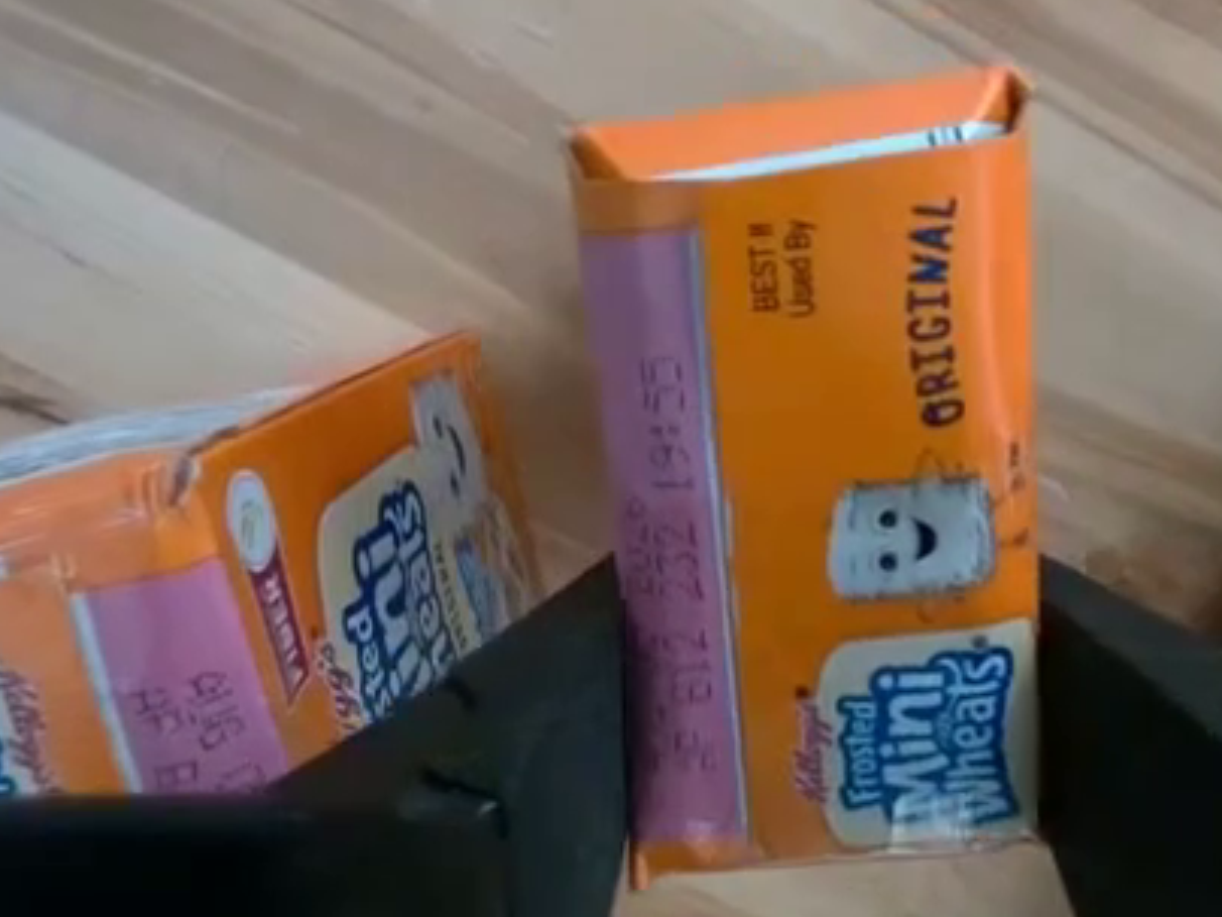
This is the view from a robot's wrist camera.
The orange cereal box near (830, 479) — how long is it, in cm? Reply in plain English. The length of the orange cereal box near (830, 479) is about 6.8 cm.
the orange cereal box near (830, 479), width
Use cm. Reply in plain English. For the orange cereal box near (830, 479), the width is 3.6 cm.
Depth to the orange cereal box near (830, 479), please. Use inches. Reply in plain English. The orange cereal box near (830, 479) is at a depth of 3.2 in.
